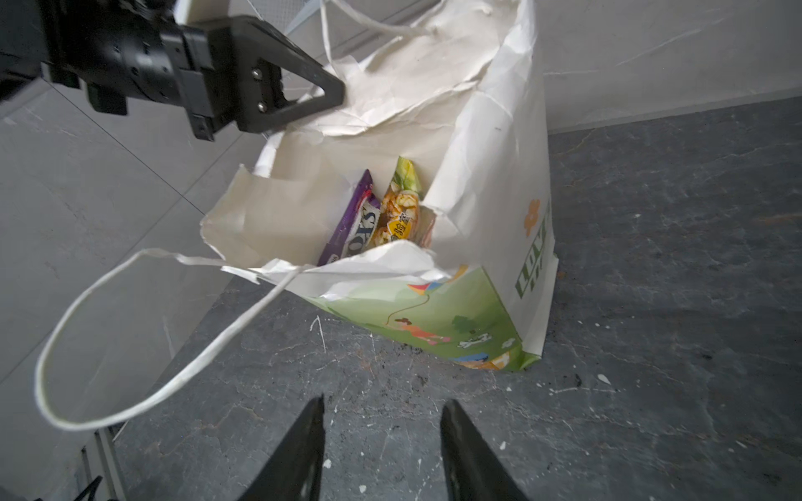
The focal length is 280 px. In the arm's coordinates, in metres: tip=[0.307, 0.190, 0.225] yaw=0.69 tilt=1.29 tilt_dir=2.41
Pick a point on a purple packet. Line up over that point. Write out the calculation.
Purple packet: pixel (353, 221)
Going straight down, the gripper lands at: (496, 493)
Error right in the image ≈ -0.059 m
Error up in the image ≈ 0.188 m
Image right, in the arm's axes = (cos(yaw), sin(yaw)) = (cos(0.69), sin(0.69)) = (0.771, 0.637)
Image up, in the arm's axes = (-sin(yaw), cos(yaw)) = (-0.637, 0.771)
Move = error right * image right + error up * image up = -0.059 * (0.771, 0.637) + 0.188 * (-0.637, 0.771) = (-0.165, 0.107) m
Goal = tip + move = (0.307, 0.190) + (-0.165, 0.107) = (0.142, 0.297) m
Distance to move = sqrt((-0.165)^2 + 0.107^2) = 0.197 m
Lined up to begin with (within 0.02 m)? 0.197 >= 0.02, so no
